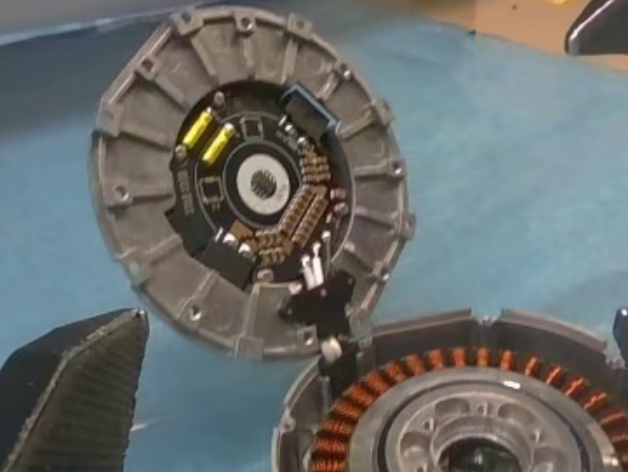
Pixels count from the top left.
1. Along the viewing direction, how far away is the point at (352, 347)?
Roughly 16.4 cm.
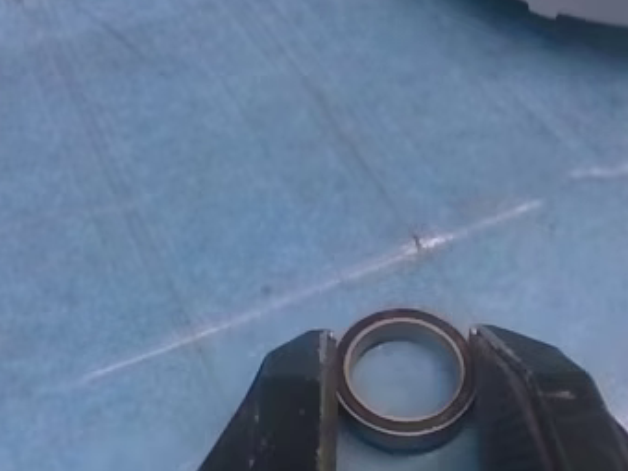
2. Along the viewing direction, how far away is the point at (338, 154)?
Roughly 13.5 cm.
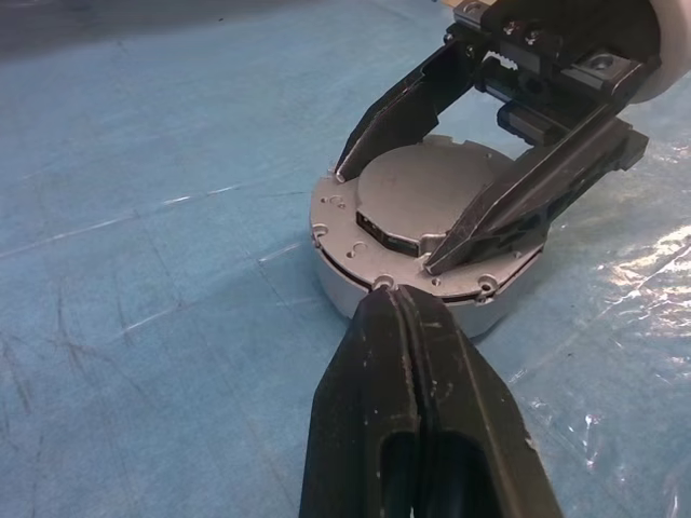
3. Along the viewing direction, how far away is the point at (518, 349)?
Roughly 17.2 cm.
